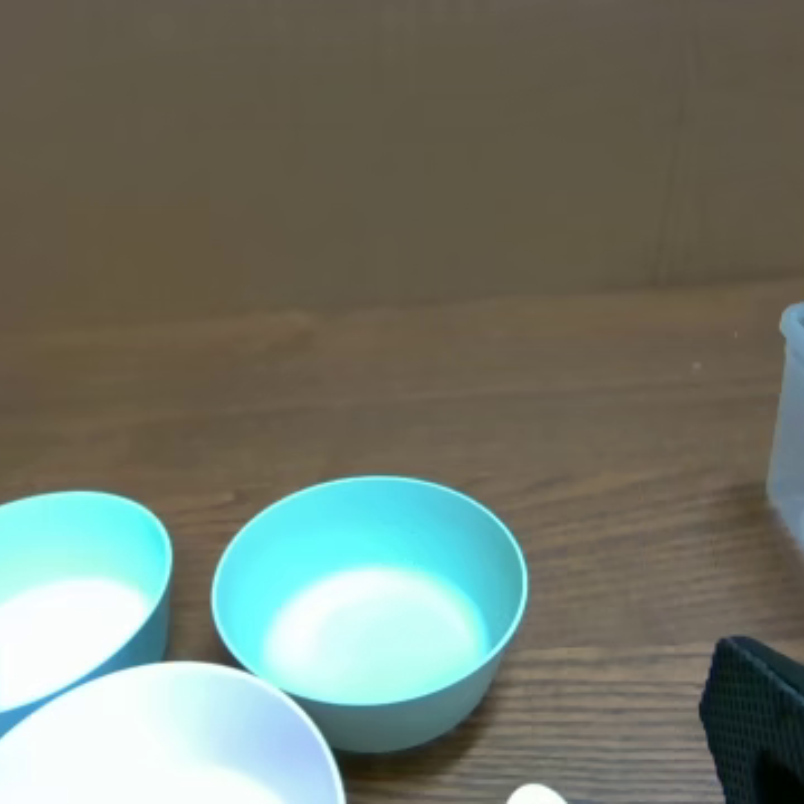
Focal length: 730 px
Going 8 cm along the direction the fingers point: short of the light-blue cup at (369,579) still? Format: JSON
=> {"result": true}
